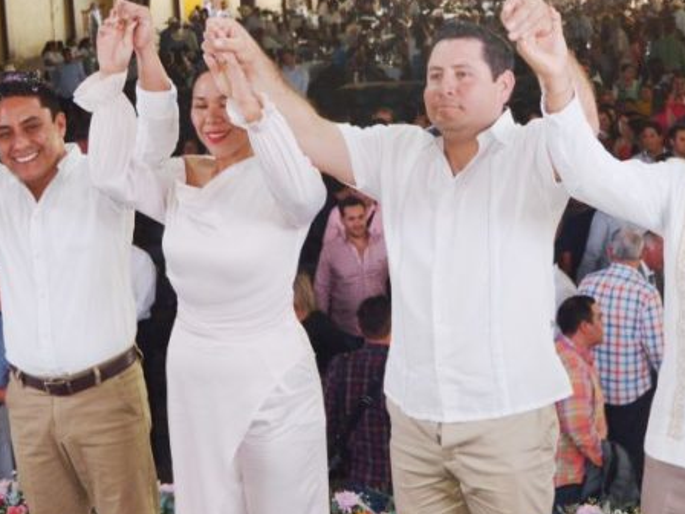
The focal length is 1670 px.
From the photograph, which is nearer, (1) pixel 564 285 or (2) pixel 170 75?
(2) pixel 170 75

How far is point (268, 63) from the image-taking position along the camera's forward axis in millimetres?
3696

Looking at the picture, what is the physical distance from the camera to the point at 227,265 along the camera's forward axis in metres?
3.55

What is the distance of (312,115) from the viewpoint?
3.61 metres

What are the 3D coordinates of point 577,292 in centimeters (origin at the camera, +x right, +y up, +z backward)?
(62, -9, -447)

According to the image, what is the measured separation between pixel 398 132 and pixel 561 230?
0.91 metres

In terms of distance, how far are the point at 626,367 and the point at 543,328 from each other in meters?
0.97

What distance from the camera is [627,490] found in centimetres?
459

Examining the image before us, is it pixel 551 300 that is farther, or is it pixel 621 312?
pixel 621 312

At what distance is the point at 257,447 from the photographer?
3.66 meters

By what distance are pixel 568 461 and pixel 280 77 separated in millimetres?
1372

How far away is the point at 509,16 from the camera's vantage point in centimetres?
306

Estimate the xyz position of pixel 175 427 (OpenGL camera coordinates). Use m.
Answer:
(-0.38, -0.38, -3.76)

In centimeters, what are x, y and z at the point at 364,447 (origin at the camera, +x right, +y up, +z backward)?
(6, -53, -471)

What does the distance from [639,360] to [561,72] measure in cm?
144

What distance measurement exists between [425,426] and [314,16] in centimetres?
164

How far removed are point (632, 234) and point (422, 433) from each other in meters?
1.04

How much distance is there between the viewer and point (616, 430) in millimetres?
4468

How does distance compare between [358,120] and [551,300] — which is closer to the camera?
[551,300]

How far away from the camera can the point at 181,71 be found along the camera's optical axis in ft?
12.8

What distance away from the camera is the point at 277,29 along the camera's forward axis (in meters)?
4.65
